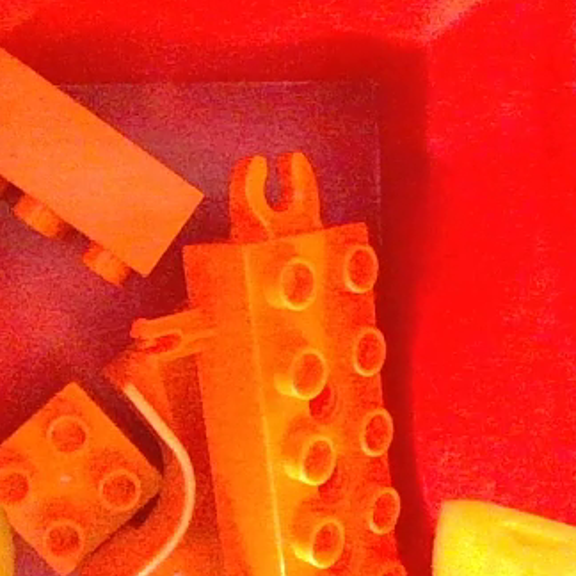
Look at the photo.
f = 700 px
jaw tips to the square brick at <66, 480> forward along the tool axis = 4.8 cm
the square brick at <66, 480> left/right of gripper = left
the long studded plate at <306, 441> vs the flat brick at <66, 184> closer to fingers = the long studded plate
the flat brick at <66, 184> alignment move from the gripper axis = left by 2.7 cm; up by 3.4 cm
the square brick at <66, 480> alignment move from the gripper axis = left by 3.3 cm; down by 3.1 cm
